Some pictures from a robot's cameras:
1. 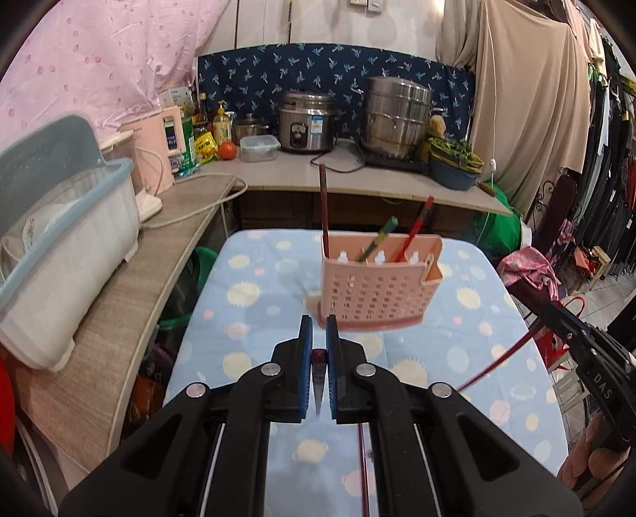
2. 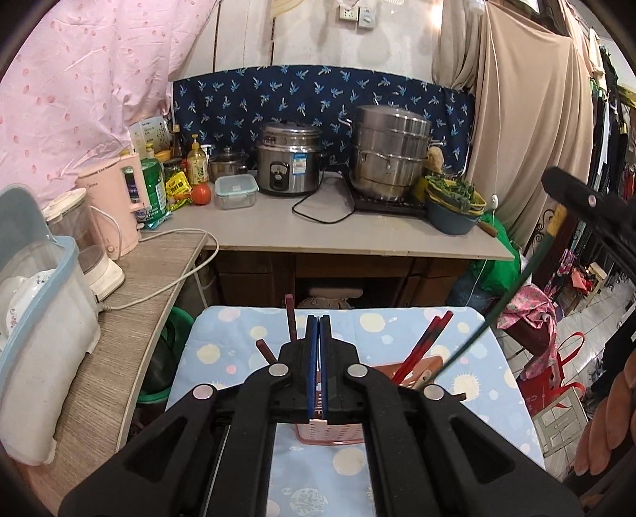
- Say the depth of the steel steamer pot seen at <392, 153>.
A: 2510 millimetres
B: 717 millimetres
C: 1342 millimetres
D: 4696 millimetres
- B: 717 millimetres
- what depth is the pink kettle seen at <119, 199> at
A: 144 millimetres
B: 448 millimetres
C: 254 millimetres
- B: 448 millimetres
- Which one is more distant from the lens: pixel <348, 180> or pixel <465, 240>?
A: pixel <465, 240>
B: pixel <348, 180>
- B: pixel <348, 180>
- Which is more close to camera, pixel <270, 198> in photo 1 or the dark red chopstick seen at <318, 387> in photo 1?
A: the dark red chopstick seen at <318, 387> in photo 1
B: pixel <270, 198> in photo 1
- A: the dark red chopstick seen at <318, 387> in photo 1
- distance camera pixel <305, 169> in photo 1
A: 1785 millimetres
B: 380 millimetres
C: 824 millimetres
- C: 824 millimetres
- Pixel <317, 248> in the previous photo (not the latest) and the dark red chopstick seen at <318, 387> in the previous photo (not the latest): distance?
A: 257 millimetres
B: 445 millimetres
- B: 445 millimetres
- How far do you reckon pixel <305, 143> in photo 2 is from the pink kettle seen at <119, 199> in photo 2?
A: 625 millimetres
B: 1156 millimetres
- A: 625 millimetres
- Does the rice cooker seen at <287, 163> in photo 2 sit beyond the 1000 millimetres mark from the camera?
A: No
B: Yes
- A: No
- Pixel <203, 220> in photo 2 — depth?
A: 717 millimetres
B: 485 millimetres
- A: 717 millimetres
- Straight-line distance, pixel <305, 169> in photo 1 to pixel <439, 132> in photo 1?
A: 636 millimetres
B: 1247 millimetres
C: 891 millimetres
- A: 636 millimetres
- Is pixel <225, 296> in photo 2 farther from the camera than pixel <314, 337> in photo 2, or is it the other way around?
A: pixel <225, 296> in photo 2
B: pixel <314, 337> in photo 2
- A: pixel <225, 296> in photo 2
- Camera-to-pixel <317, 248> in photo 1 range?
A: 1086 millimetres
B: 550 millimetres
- B: 550 millimetres
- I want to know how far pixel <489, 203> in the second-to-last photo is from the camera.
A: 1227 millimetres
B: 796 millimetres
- B: 796 millimetres
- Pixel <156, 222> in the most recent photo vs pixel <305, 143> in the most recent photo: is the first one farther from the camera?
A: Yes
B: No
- B: No
